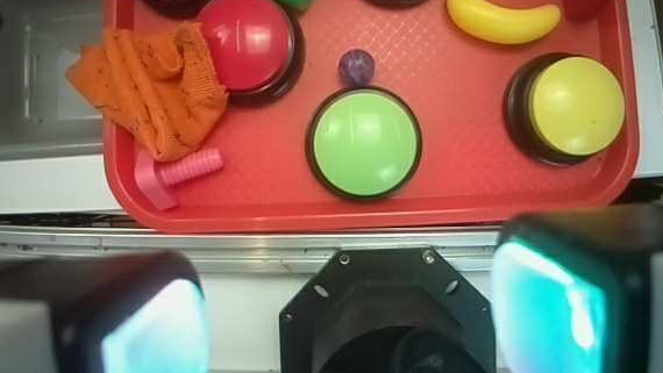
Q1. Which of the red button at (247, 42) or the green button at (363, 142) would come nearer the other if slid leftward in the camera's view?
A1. The green button

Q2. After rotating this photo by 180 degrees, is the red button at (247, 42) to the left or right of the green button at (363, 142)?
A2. Right

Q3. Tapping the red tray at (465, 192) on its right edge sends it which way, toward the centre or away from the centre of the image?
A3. Toward the centre

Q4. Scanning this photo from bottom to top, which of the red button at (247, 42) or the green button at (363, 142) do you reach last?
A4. The red button

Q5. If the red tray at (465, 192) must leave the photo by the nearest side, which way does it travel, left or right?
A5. Right

